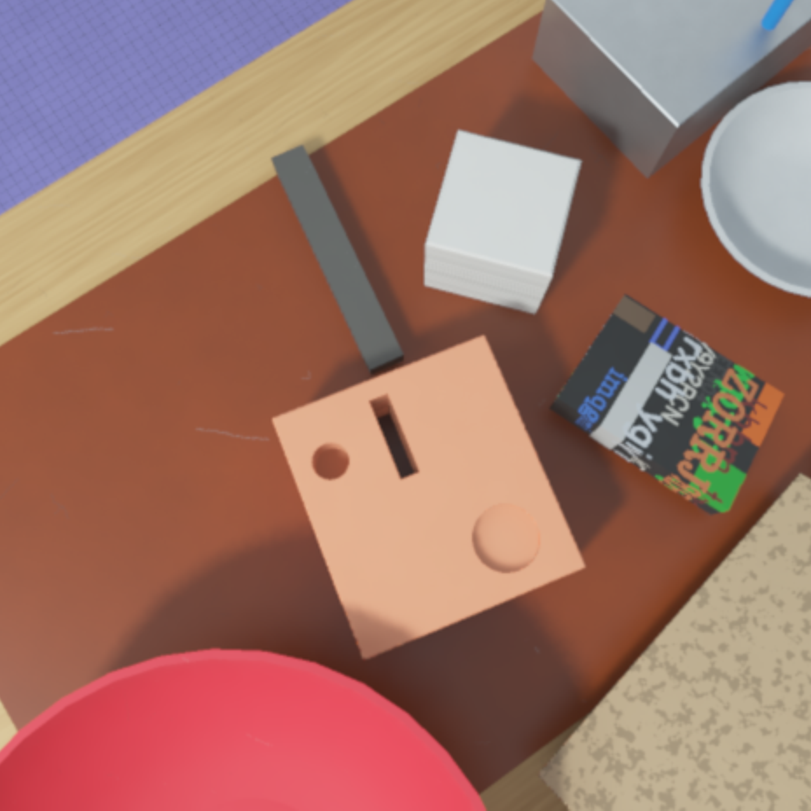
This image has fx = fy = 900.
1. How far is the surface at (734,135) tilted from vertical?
~35°.
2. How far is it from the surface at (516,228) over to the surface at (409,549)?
~12.9cm.
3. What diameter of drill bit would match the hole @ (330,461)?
~1.4cm.
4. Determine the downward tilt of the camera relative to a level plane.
~79°.
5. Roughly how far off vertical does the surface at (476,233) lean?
~90°.
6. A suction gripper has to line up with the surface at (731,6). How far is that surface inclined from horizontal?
~0°.
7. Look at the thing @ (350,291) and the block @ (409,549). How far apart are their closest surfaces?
~1.1cm.
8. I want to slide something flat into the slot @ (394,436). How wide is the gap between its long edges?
~0.8cm.
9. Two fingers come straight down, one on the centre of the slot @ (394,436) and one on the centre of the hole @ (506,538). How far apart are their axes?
~5.7cm.
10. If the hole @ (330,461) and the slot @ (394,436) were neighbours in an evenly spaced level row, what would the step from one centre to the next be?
~2.6cm.
